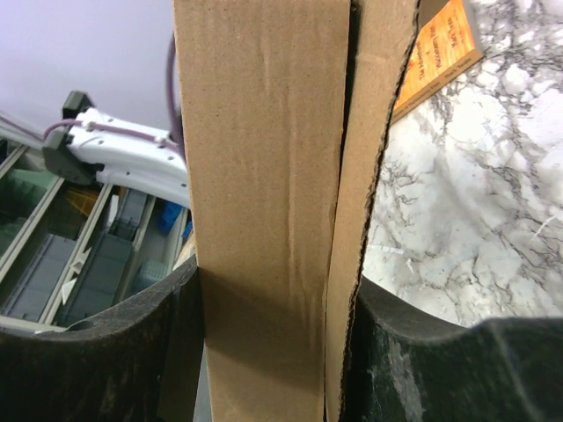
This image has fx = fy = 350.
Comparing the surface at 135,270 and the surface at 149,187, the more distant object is the surface at 135,270.
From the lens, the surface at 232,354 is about 0.12 m away.
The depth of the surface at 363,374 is 0.07 m.
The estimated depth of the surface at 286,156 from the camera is 0.09 m.
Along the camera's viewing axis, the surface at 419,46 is 0.47 m out.
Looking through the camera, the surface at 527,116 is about 0.32 m away.
